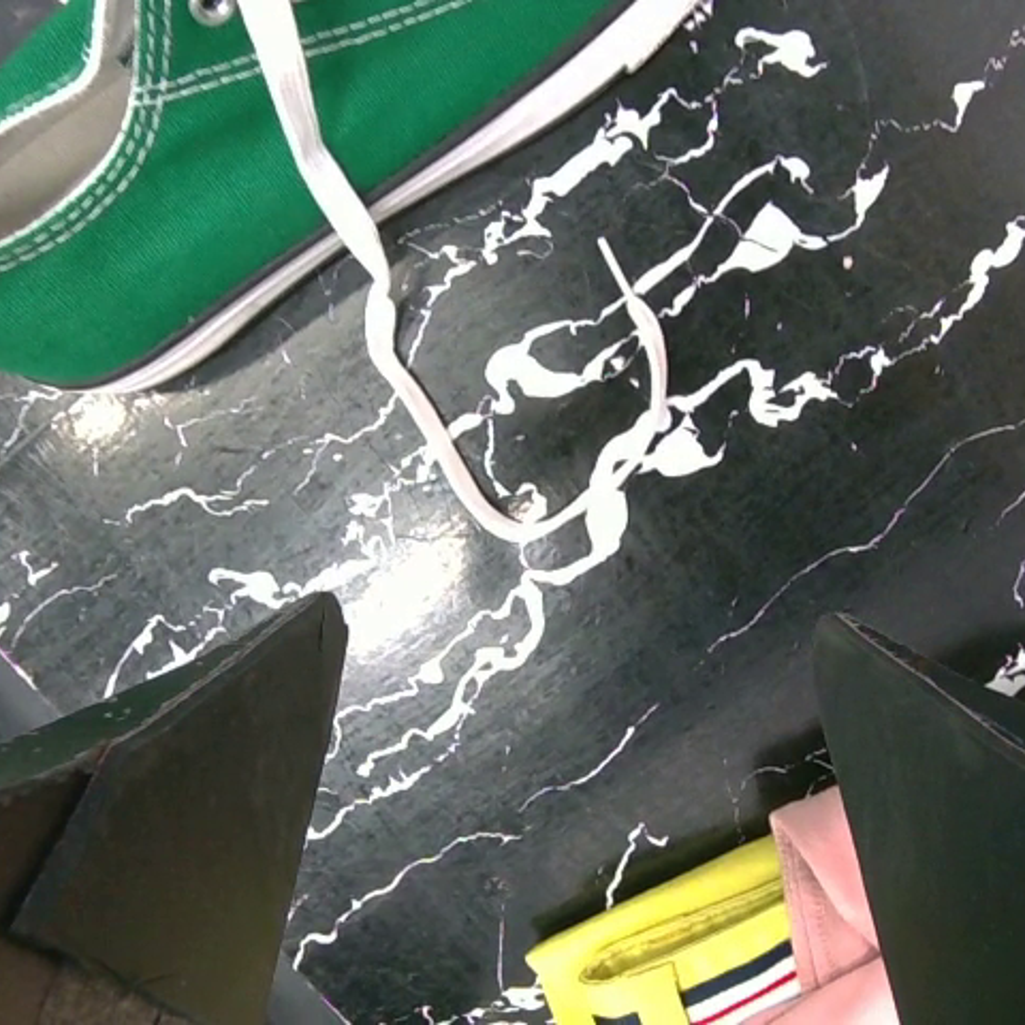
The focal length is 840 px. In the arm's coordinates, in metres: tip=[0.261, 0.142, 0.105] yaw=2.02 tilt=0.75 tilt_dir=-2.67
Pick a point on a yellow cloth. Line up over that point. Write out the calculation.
Yellow cloth: pixel (624, 962)
Spot straight below the gripper: (581, 547)
Error right in the picture ≈ 0.012 m
Error up in the picture ≈ -0.119 m
Picture right, in the arm's axes = (cos(yaw), sin(yaw)) = (cos(2.02), sin(2.02)) = (-0.434, 0.901)
Picture up, in the arm's axes = (-sin(yaw), cos(yaw)) = (-0.901, -0.434)
Move = error right · picture right + error up · picture up = 0.012 · (-0.434, 0.901) + (-0.119) · (-0.901, -0.434) = (0.102, 0.062) m
Goal = tip + move = (0.261, 0.142) + (0.102, 0.062) = (0.363, 0.204) m
Distance to move = √(0.102² + 0.062²) = 0.119 m
Lined up before the move (within 0.02 m)? 0.119 ≥ 0.02, so no
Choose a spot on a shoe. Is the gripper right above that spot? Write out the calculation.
Shoe: pixel (139, 182)
Spot straight below the gripper: (581, 547)
Error right in the picture ≈ -0.094 m
Error up in the picture ≈ 0.090 m
Picture right, in the arm's axes = (cos(yaw), sin(yaw)) = (cos(2.02), sin(2.02)) = (-0.434, 0.901)
Picture up, in the arm's axes = (-sin(yaw), cos(yaw)) = (-0.901, -0.434)
Move = error right · picture right + error up · picture up = -0.094 · (-0.434, 0.901) + 0.090 · (-0.901, -0.434) = (-0.040, -0.124) m
Goal = tip + move = (0.261, 0.142) + (-0.040, -0.124) = (0.221, 0.018) m
Distance to move = √((-0.040)² + (-0.124)²) = 0.130 m
Lined up (within 0.02 m)? 0.130 ≥ 0.02, so no
